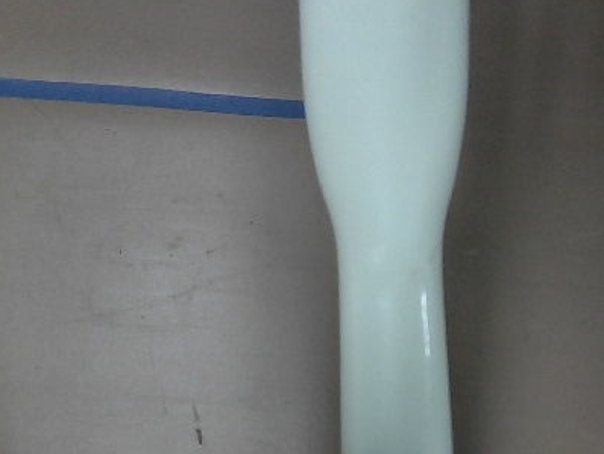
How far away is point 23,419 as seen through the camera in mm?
421

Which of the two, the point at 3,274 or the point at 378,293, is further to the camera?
the point at 3,274

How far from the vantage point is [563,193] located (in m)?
0.39

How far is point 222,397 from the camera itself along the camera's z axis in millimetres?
416

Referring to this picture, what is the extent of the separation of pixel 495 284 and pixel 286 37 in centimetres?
18.3

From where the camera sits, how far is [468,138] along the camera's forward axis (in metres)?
0.39

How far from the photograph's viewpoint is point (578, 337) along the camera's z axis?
404mm

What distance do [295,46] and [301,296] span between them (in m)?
0.14

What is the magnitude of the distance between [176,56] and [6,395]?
0.22 meters

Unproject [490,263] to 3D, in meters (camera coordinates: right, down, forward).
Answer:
(0.109, 0.021, 0.401)

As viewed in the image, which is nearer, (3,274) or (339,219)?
(339,219)

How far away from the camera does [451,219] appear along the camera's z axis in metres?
0.40

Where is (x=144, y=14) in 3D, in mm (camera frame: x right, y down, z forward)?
(-84, -114, 392)

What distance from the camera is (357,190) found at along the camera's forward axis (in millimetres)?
157

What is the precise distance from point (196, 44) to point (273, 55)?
42 mm

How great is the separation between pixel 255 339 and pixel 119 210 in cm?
10.6

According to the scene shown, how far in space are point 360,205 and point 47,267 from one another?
0.981 feet

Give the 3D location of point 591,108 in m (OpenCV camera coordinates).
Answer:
(0.162, -0.067, 0.388)

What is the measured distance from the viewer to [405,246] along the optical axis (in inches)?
6.04

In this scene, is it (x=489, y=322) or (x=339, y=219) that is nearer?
(x=339, y=219)

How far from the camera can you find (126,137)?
15.74 inches
